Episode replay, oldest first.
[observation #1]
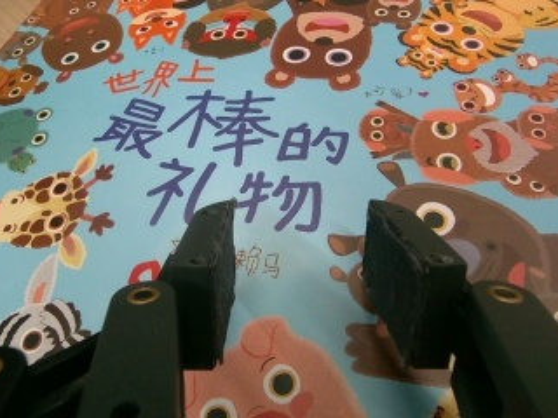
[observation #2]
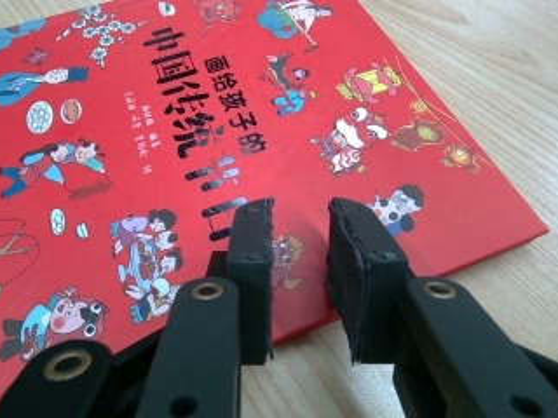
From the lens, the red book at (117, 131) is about 5.5 inches away.
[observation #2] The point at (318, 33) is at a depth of 6.5 inches.
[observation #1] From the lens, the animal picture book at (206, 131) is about 5.8 inches away.
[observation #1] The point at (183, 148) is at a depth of 5.6 inches.
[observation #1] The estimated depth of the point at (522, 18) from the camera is 6.3 inches.
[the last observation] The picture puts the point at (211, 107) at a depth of 5.7 inches.
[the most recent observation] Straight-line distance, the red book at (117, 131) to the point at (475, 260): 5.1 inches.
